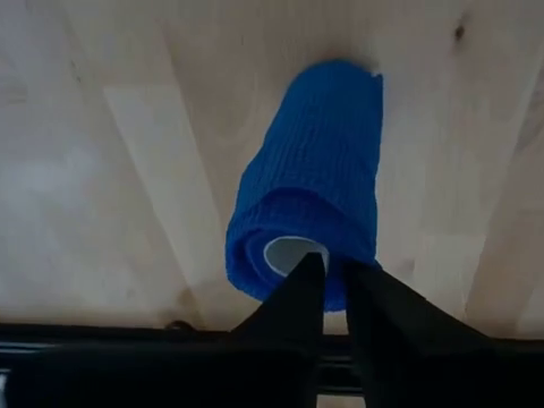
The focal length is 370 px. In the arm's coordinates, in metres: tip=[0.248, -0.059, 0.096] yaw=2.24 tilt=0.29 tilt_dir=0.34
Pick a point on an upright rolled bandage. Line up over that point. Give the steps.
Upright rolled bandage: at (309, 183)
Going straight down, the gripper lands at: (338, 130)
Error right in the image ≈ -0.008 m
Error up in the image ≈ 0.024 m (measured parallel to the ground, though from here the point appears below the landing spot)
Image right, in the arm's axes = (cos(yaw), sin(yaw)) = (cos(2.24), sin(2.24)) = (-0.620, 0.784)
Image up, in the arm's axes = (-sin(yaw), cos(yaw)) = (-0.784, -0.620)
Move = error right · image right + error up · image up = -0.008 · (-0.620, 0.784) + 0.024 · (-0.784, -0.620) = (-0.014, -0.021) m
Target = tip + move = (0.248, -0.059) + (-0.014, -0.021) = (0.234, -0.080) m
Distance to move = √((-0.014)² + (-0.021)²) = 0.025 m
Lined up to begin with (within 0.02 m)? 0.025 ≥ 0.02, so no
